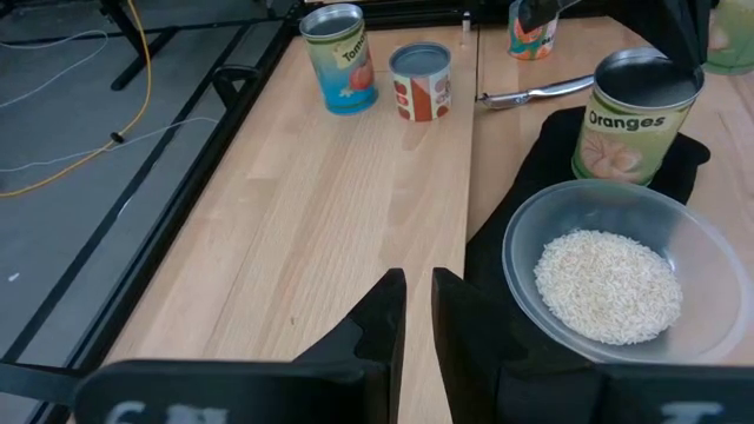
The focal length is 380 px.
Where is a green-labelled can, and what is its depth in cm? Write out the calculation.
Position in the image: (645, 92)
Edge pixels: (622, 180), (656, 50)
Apparent size = sqrt((656 - 622)^2 + (180 - 50)^2) = 134 px
Real size: about 9.9 cm
Depth = focal length * real size / apparent size = 380 * 9.9 / 134 = 28.1 cm
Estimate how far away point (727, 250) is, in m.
0.267
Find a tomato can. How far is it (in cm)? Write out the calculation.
Position in the image: (331, 27)
Edge pixels: (313, 66), (369, 52)
Apparent size = sqrt((369 - 313)^2 + (66 - 52)^2) = 58 px
Real size: about 6.3 cm
Depth = focal length * real size / apparent size = 380 * 6.3 / 58 = 41.3 cm
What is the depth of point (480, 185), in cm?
41.4
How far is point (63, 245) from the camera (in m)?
1.761
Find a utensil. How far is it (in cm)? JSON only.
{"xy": [498, 100], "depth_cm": 47.3}
